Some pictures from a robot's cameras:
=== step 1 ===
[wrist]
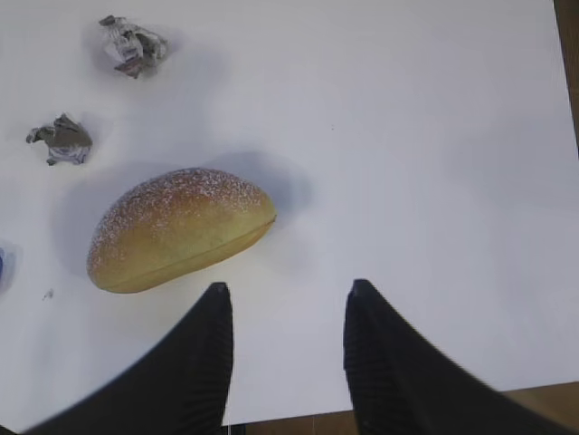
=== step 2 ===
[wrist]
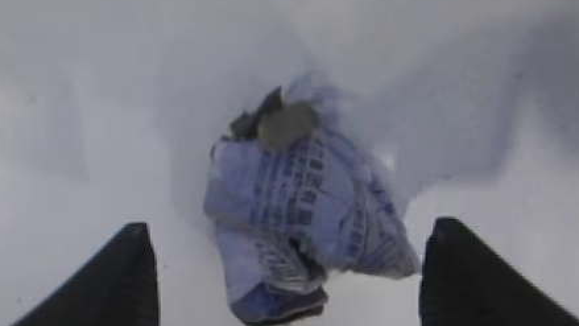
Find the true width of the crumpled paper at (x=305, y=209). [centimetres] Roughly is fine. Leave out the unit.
4
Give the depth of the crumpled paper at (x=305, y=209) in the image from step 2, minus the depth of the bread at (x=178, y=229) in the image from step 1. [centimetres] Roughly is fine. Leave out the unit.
-13
